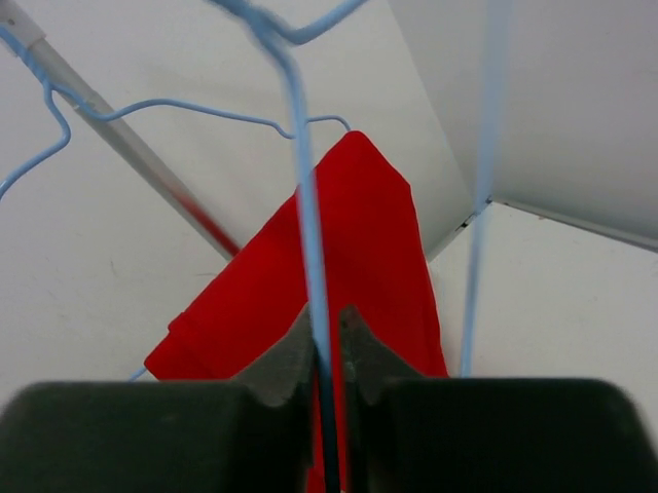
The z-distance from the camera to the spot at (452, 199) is 756 millimeters.
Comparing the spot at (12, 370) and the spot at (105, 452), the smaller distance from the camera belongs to the spot at (105, 452).
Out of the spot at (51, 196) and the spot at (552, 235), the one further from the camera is the spot at (552, 235).
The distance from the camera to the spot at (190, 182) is 527 millimeters.
